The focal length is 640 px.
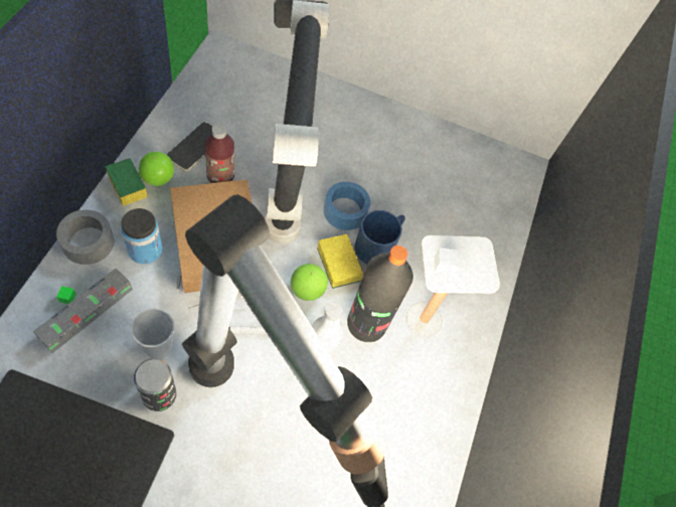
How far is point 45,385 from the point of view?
120.9 centimetres

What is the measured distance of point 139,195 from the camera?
1.432 metres

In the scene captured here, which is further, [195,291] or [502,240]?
[502,240]

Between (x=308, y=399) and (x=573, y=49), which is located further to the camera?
(x=573, y=49)

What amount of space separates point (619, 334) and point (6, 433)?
1.039 metres

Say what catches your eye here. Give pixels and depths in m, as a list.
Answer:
- sponge (126, 181): 1.419 m
- jar (141, 235): 1.274 m
- mug (378, 232): 1.490 m

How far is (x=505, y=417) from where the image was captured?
1.129 meters

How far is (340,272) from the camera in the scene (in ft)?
4.569

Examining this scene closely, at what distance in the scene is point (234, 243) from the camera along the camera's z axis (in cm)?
73.8

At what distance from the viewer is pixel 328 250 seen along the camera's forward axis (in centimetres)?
141.4

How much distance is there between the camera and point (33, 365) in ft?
4.055

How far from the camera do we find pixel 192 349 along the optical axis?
1130 mm

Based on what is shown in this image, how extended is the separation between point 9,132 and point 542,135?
123.2cm

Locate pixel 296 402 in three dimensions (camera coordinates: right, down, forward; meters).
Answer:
(-0.083, 0.296, 1.274)

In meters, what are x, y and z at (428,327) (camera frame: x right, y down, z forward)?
(0.193, 0.159, 1.386)

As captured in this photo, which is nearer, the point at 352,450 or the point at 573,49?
the point at 352,450

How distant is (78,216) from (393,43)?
2.730 ft

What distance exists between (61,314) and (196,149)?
503mm
